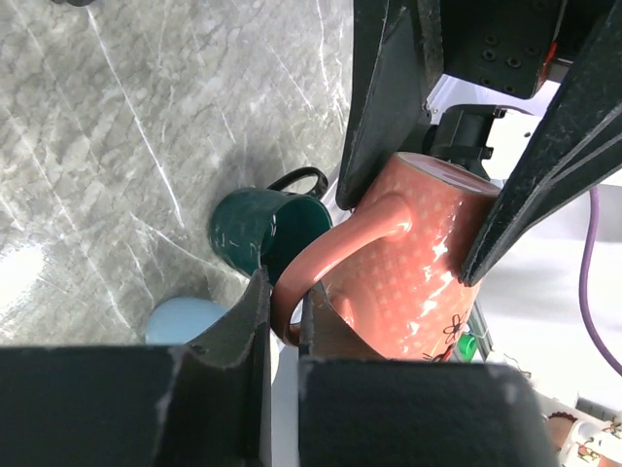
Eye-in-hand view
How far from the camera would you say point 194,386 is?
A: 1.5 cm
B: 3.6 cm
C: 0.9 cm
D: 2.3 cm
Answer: B
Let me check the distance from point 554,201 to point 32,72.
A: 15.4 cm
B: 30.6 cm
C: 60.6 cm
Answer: B
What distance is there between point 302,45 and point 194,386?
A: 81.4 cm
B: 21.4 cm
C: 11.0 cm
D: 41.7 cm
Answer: D
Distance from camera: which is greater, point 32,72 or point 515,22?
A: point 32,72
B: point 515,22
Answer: A
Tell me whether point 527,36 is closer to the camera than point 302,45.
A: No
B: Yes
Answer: B
